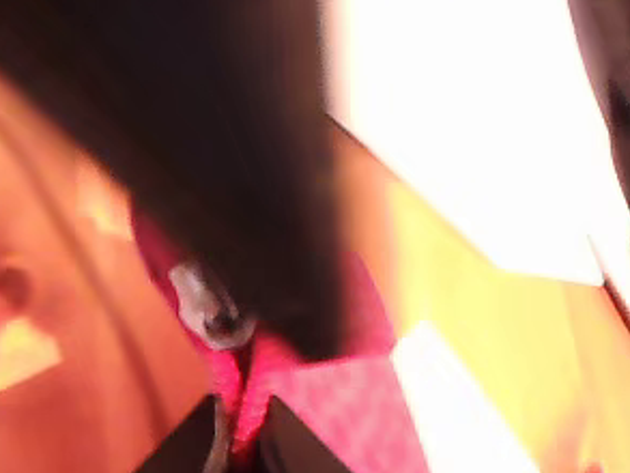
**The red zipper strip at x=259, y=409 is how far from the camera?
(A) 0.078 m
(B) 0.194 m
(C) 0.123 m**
C

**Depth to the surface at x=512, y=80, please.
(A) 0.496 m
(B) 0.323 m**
B

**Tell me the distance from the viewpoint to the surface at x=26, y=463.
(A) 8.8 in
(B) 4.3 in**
A

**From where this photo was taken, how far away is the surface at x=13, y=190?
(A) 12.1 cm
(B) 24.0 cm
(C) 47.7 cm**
B

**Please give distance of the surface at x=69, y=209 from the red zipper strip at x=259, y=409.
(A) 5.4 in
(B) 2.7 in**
A

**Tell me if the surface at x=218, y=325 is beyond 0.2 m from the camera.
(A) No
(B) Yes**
A

